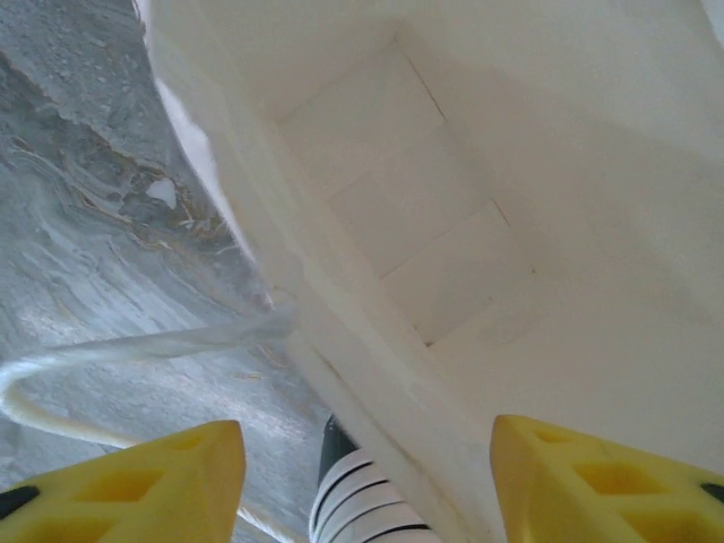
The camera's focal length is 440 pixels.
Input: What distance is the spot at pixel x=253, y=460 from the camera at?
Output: 35.3 centimetres
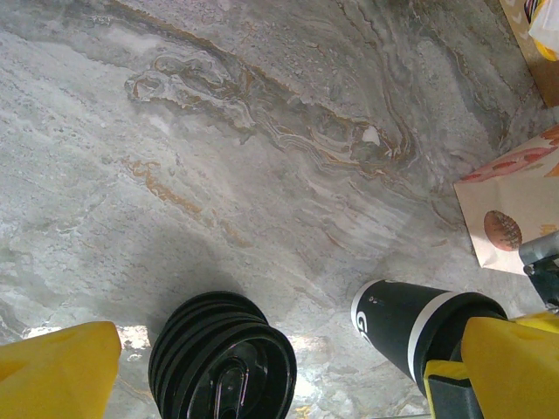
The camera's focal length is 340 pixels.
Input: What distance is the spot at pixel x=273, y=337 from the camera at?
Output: 22.4 centimetres
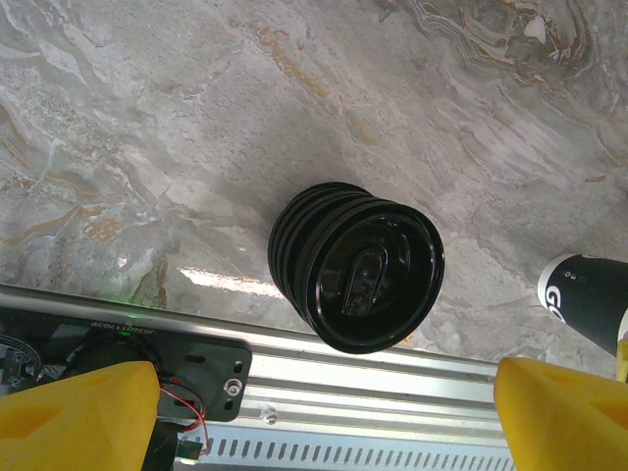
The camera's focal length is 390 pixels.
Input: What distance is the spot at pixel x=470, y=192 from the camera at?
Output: 33.1 centimetres
